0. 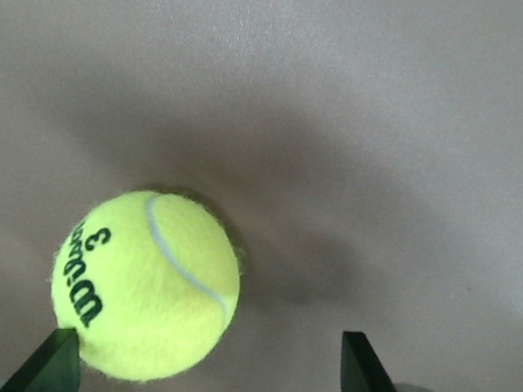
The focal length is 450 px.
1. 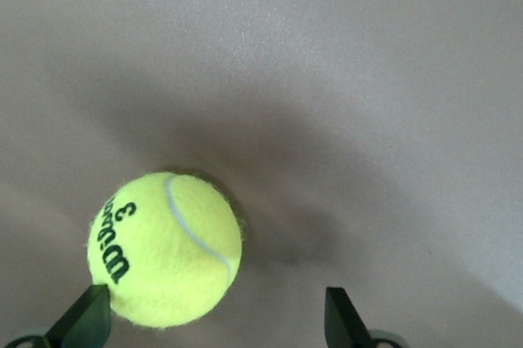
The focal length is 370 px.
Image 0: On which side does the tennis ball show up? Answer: left
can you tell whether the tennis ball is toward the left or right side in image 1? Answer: left
